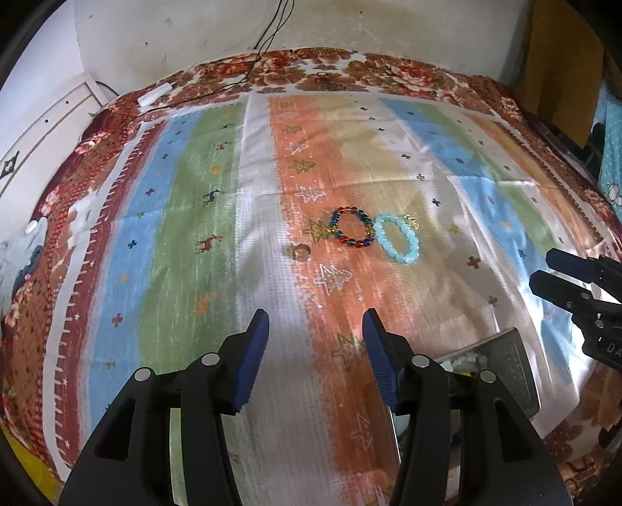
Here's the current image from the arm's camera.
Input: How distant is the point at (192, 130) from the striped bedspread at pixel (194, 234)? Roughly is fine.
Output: 34 centimetres
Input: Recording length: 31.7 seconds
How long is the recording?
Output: 31.7 seconds
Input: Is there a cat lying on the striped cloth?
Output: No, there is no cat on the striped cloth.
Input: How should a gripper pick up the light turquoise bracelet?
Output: Grip it gently by a few beads and lift it slowly, so that its string isn't stretched or snapped.
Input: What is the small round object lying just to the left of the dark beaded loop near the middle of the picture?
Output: It is a small brownish ring.
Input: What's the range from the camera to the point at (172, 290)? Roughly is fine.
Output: 24 centimetres
